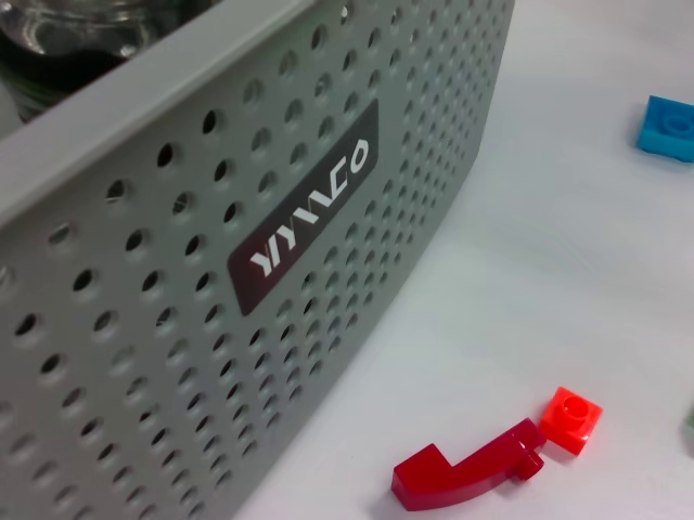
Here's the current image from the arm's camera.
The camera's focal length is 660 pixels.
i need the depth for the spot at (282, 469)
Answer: approximately 21.7 centimetres
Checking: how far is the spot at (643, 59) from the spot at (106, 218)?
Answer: approximately 35.9 centimetres
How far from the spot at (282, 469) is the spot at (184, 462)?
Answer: approximately 7.2 centimetres
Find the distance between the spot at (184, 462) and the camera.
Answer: approximately 15.0 centimetres
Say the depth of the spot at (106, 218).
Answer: approximately 9.7 centimetres
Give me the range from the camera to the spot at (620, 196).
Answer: approximately 30.0 centimetres
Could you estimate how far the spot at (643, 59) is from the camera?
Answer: approximately 37.2 centimetres
